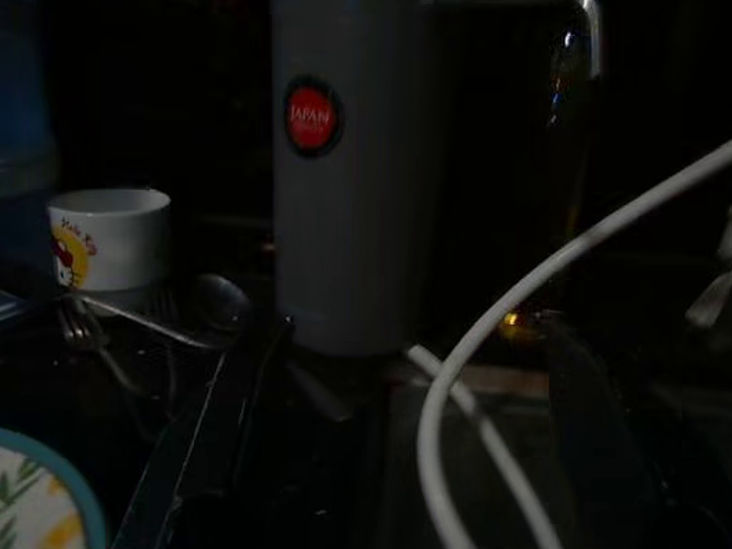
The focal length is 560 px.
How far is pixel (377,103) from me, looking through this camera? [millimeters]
Somewhere near 317 mm.
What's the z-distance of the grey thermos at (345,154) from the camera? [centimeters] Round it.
Somewhere near 33 cm.
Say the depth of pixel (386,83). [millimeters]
The depth is 313 mm.
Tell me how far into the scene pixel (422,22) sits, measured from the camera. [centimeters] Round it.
About 30 cm from the camera.
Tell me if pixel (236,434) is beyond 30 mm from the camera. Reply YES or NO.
YES.
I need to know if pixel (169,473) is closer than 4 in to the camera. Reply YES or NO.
YES.
